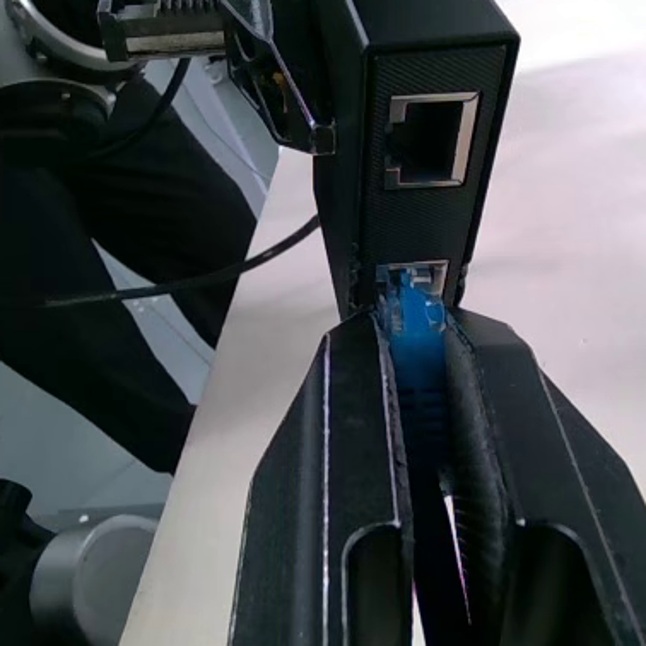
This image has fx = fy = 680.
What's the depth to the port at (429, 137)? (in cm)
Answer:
8.2 cm.
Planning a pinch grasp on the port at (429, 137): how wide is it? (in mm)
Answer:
10 mm.
